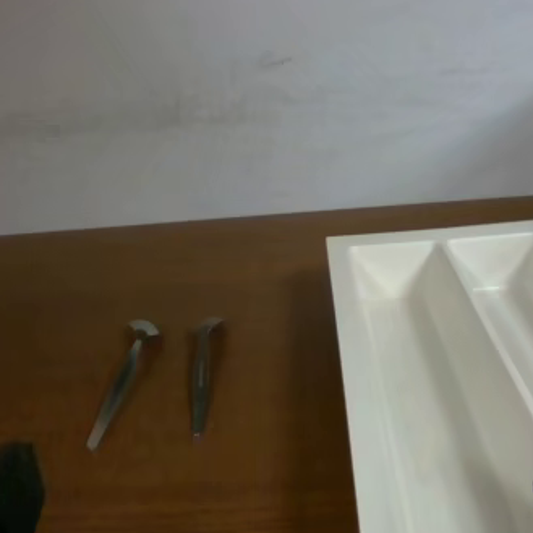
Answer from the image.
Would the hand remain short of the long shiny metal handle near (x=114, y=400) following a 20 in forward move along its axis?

no

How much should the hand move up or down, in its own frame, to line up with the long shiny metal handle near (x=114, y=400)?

Move 6.5 in down.

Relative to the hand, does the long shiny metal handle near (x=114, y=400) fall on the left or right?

Easy: left.

